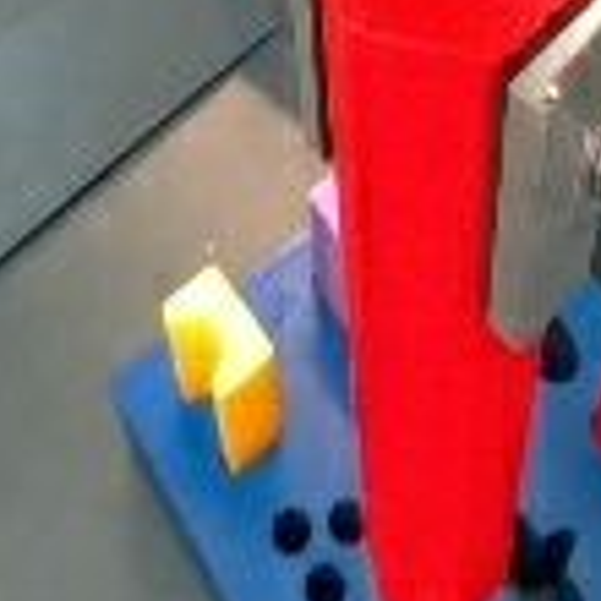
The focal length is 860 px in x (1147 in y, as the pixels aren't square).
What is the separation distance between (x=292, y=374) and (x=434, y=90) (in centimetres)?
32.1

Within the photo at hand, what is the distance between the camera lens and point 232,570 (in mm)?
384

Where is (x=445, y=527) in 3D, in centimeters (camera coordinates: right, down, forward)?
(3.0, 3.6, 17.5)

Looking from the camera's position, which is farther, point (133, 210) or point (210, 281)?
point (133, 210)

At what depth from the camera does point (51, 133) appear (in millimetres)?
554

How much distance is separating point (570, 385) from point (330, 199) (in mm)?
139

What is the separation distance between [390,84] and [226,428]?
0.924 ft

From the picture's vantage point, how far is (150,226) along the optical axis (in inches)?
21.54

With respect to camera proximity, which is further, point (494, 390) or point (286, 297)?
point (286, 297)

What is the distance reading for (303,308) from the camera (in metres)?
0.447

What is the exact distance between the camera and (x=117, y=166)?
573 millimetres

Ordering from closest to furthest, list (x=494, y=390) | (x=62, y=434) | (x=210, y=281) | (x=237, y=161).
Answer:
(x=494, y=390) → (x=210, y=281) → (x=62, y=434) → (x=237, y=161)

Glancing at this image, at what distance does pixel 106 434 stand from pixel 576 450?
0.253m

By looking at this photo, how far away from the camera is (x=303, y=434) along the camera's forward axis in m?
0.414

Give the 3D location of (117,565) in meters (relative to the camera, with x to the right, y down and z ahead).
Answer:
(-0.093, 0.102, 0.445)

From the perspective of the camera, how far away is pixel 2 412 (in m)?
0.492

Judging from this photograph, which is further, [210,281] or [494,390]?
[210,281]

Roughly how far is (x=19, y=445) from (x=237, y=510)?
5.89 inches

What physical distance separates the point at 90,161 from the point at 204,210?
0.078 meters

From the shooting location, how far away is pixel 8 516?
1.518 ft

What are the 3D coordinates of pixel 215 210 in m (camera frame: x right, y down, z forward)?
(-0.052, -0.042, 0.550)

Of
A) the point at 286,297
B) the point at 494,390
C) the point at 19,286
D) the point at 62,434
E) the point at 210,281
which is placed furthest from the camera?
the point at 19,286

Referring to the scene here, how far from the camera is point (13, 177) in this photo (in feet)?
1.781
